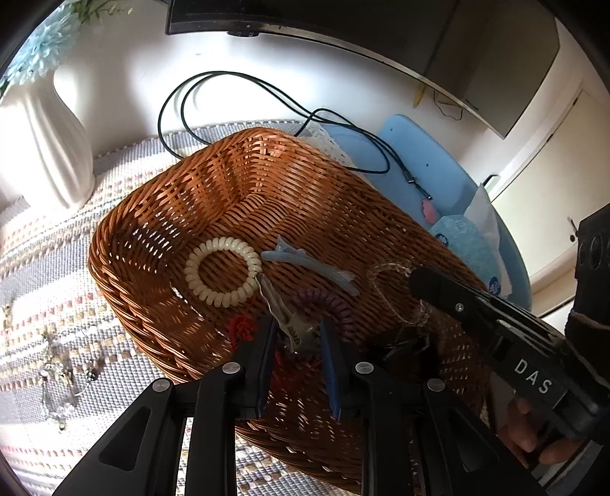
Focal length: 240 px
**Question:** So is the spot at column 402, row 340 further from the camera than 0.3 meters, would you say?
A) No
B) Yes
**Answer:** A

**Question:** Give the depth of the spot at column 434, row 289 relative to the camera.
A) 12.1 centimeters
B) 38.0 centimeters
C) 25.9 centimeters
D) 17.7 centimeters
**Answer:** A

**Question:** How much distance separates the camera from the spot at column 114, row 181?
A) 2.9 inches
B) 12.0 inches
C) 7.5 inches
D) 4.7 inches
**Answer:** C

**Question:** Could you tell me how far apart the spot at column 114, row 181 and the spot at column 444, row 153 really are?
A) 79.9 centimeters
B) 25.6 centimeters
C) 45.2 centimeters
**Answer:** C

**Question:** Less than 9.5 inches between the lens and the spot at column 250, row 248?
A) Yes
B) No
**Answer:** A

